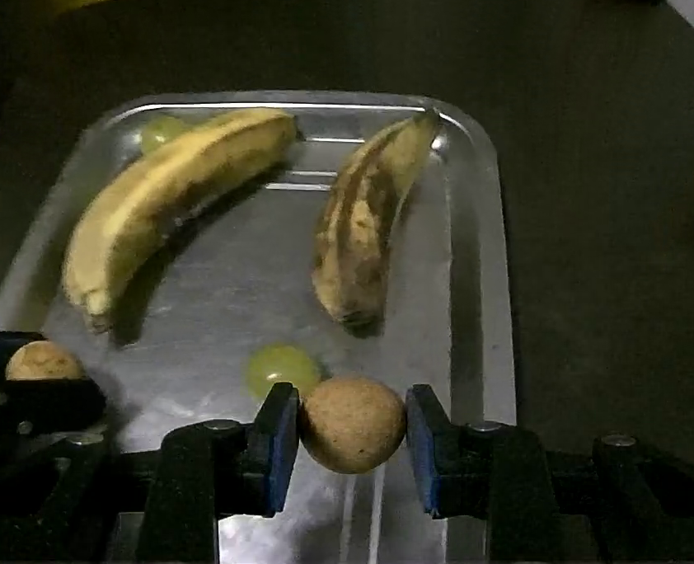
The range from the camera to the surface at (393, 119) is 0.297 m.
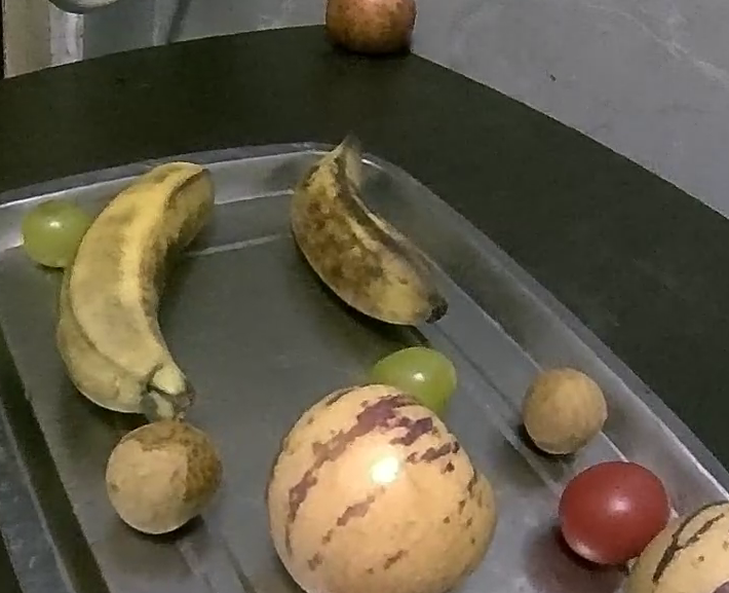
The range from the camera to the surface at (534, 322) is 0.281 m.
